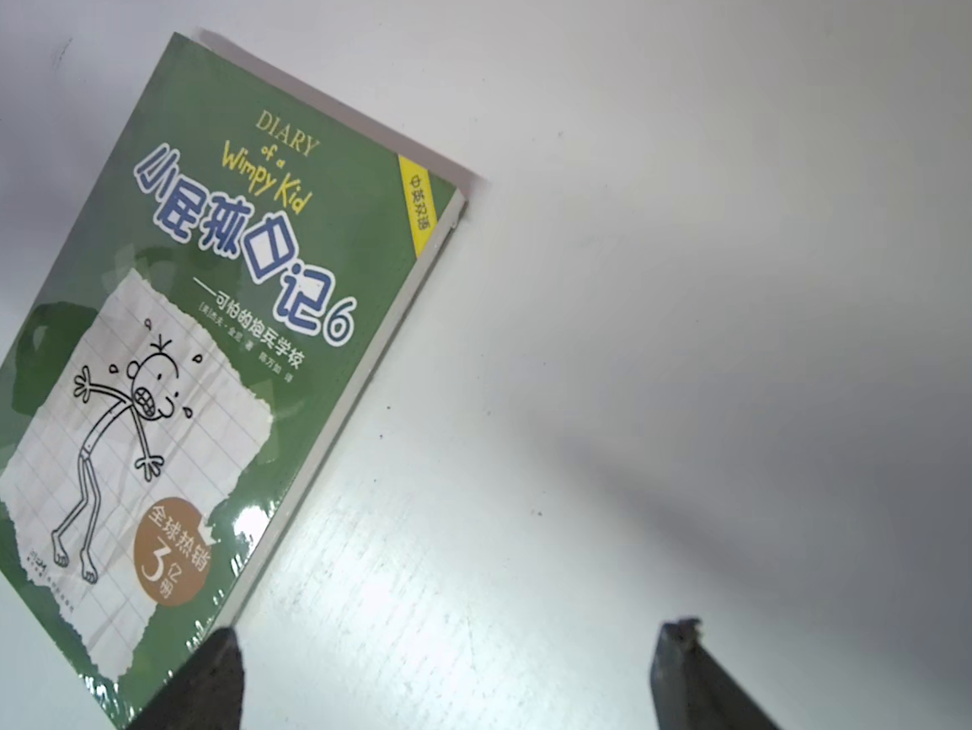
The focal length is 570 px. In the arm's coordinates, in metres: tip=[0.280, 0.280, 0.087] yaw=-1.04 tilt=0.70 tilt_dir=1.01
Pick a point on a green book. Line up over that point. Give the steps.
Green book: pixel (256, 238)
Where the gripper would land: (540, 562)
Error right in the picture ~ -0.104 m
Error up in the picture ~ 0.100 m
Picture right, in the arm's axes = (cos(yaw), sin(yaw)) = (cos(-1.04), sin(-1.04)) = (0.506, -0.862)
Picture up, in the arm's axes = (-sin(yaw), cos(yaw)) = (0.862, 0.506)
Move = error right * picture right + error up * picture up = -0.104 * (0.506, -0.862) + 0.100 * (0.862, 0.506) = (0.034, 0.140) m
Goal = tip + move = (0.280, 0.280) + (0.034, 0.140) = (0.314, 0.420) m
Distance to move = sqrt(0.034**2 + 0.140**2) = 0.144 m
Lined up already (within 0.02 m)? 0.144 >= 0.02, so no
